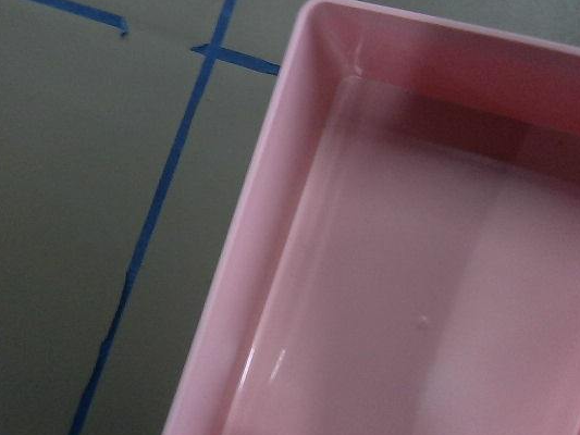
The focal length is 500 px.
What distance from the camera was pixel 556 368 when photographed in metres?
0.335

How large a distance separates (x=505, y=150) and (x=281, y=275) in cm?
18.0

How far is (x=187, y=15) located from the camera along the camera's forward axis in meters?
0.410

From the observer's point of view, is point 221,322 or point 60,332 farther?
point 60,332

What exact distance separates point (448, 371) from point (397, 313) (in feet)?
0.167

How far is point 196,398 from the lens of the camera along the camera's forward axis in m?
0.311

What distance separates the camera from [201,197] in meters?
0.400

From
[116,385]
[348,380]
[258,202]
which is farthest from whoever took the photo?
[116,385]

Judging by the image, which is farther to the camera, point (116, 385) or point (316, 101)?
point (116, 385)

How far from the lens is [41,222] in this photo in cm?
43.3

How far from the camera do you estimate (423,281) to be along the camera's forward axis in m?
0.356

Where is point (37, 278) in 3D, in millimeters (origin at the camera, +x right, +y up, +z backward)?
(-221, -54, -432)

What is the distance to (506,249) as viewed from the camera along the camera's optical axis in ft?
1.133

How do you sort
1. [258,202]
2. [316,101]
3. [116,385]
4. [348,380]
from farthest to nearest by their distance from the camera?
[116,385] > [348,380] > [316,101] > [258,202]

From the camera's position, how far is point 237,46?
399 mm

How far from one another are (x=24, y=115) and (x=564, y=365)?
0.470 metres

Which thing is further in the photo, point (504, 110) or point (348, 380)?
point (348, 380)

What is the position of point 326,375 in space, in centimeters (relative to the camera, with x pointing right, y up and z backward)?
(2.7, -11.6, -36.9)

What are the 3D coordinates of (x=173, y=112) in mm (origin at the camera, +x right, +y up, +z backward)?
(-95, 86, -409)

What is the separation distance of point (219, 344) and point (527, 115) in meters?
0.251

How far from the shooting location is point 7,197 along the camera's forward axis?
0.443m

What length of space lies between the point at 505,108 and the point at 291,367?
0.771 ft

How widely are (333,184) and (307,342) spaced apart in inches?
4.67
